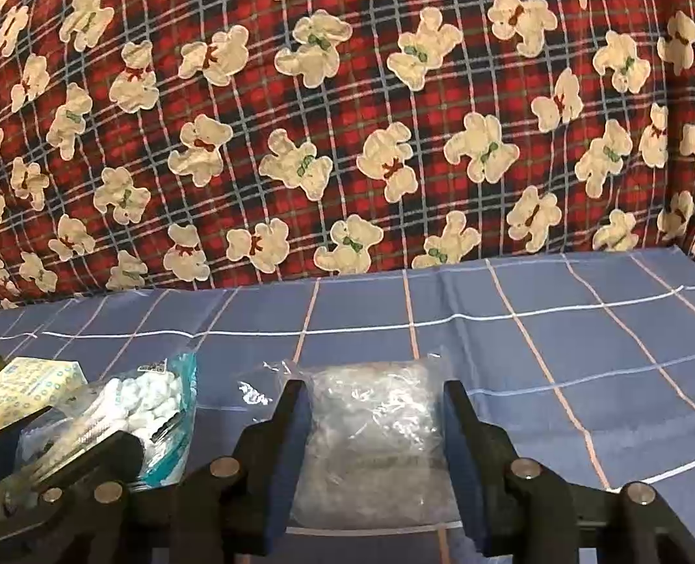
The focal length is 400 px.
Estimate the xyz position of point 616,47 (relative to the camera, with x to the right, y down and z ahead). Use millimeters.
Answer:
(282, -255, 300)

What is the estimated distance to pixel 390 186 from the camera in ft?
1.28

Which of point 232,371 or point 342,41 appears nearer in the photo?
point 232,371

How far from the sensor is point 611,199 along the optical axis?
374 millimetres

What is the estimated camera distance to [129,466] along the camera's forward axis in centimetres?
11.9

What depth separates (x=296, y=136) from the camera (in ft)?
1.21

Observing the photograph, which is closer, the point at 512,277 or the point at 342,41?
the point at 342,41

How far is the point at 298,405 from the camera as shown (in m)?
0.10

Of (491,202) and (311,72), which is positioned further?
(491,202)

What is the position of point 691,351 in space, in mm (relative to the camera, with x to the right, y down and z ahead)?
(265, 53, 220)

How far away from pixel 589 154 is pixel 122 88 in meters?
0.49

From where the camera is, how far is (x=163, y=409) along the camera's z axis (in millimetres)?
140

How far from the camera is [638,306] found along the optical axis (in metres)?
0.29

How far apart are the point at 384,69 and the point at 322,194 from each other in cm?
13.9

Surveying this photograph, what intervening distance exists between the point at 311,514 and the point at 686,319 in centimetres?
34.3

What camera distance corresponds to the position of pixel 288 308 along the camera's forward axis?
37.3 cm

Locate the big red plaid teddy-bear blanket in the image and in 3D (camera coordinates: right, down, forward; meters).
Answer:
(302, 69), at (-0.044, -0.199, 0.336)

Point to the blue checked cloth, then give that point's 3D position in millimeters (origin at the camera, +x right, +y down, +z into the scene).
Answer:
(627, 361), at (200, 57, 231)

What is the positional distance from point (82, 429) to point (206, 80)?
0.33 meters
